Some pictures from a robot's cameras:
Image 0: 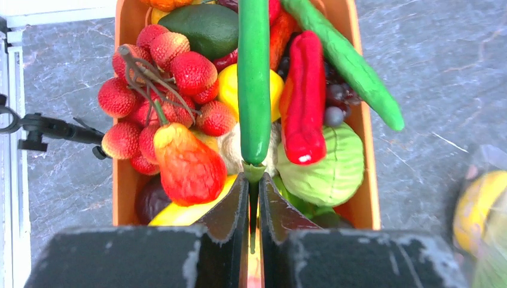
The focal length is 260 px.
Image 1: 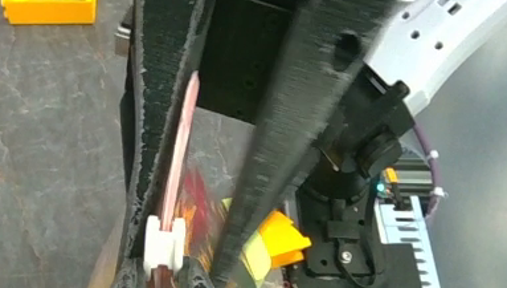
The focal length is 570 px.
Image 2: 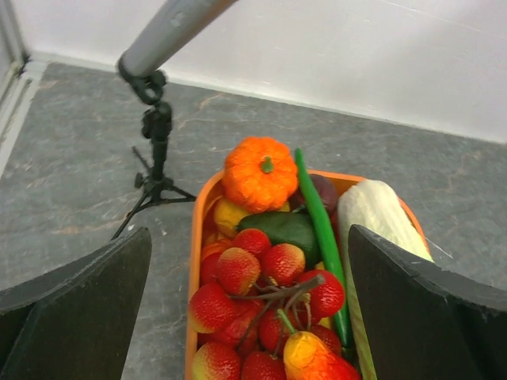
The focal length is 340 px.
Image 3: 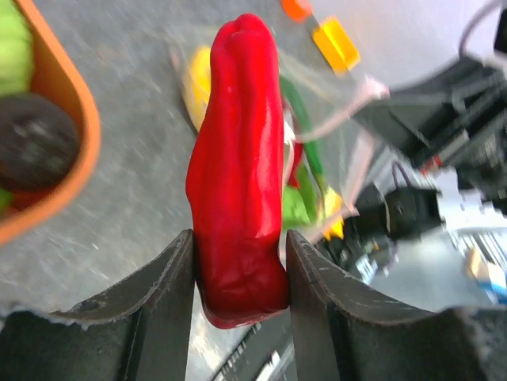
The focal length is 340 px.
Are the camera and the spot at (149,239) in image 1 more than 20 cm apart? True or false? false
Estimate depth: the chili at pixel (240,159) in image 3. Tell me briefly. Looks like 13.8 cm.
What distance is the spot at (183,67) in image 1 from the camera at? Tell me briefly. Roughly 14.0 cm.
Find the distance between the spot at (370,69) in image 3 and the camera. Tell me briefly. Roughly 76.4 cm.
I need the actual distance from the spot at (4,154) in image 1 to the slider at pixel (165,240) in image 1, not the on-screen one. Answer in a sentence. The distance is about 45.7 cm.
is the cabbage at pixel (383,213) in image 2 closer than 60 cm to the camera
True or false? true
